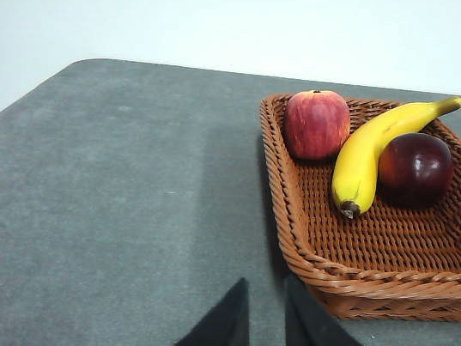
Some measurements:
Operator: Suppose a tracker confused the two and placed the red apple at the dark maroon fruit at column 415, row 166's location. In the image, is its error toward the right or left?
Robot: Right
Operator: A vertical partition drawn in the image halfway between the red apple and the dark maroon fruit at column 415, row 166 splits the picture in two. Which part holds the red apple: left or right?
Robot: Left
